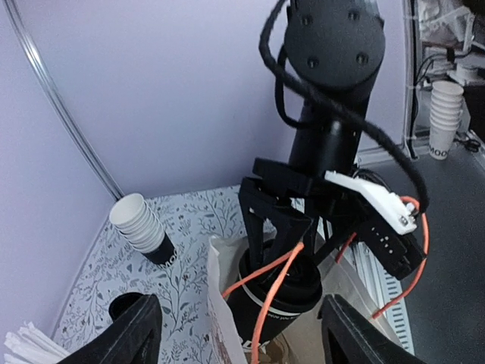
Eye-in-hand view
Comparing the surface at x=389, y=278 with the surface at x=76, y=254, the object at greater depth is the surface at x=76, y=254.
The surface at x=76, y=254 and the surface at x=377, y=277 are 835 mm apart.
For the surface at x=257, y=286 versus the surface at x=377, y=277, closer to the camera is the surface at x=257, y=286.
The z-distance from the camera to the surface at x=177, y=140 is 754 mm.
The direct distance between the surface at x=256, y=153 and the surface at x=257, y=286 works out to 577 mm.
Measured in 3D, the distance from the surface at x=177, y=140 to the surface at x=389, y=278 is 656 mm.
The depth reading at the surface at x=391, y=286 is 398 mm.
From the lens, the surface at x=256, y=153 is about 758 mm away.
